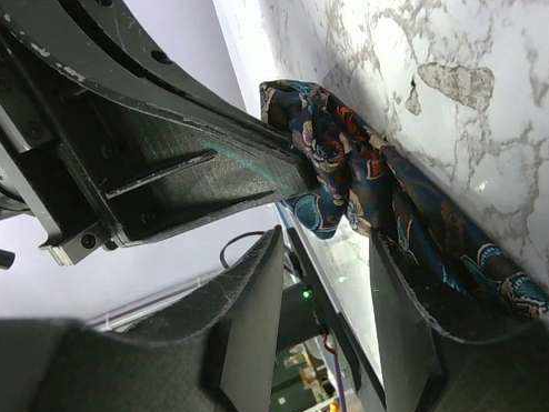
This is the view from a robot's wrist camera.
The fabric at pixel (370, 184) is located 28 mm from the end effector's fingertips.
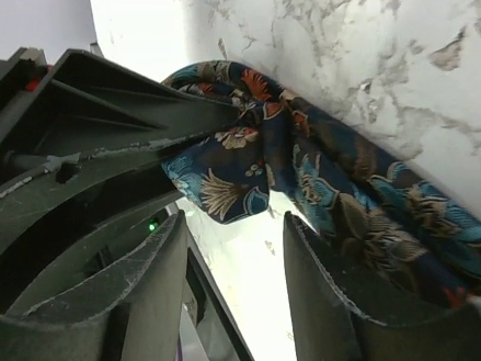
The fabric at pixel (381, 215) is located 52 mm from the end effector's fingertips.
